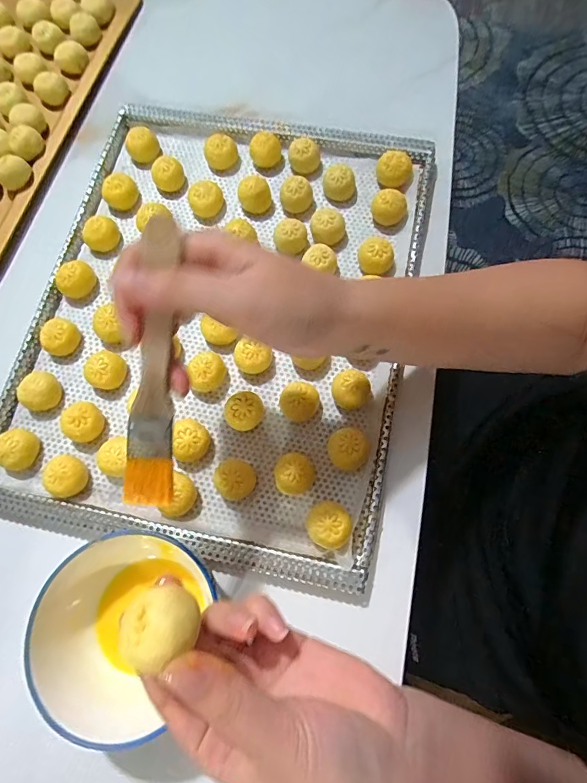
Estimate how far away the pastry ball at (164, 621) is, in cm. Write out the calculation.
Edge pixels: (120, 656), (196, 600)
Actual size across the line of sight ≈ 3.6 cm
Size in pixels = √((196 - 120)² + (656 - 600)²) = 94 px
Focal length ≈ 420 px
Distance from the camera = focal length × actual size / size in pixels = 420 × 3.6 / 94 = 16.1 cm
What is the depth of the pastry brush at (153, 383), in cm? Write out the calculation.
Edge pixels: (160, 213), (146, 506)
Actual size across the line of sight ≈ 14.3 cm
Size in pixels = √((160 - 146)² + (506 - 213)²) = 293 px
Distance from the camera = focal length × actual size / size in pixels = 420 × 14.3 / 293 = 20.5 cm
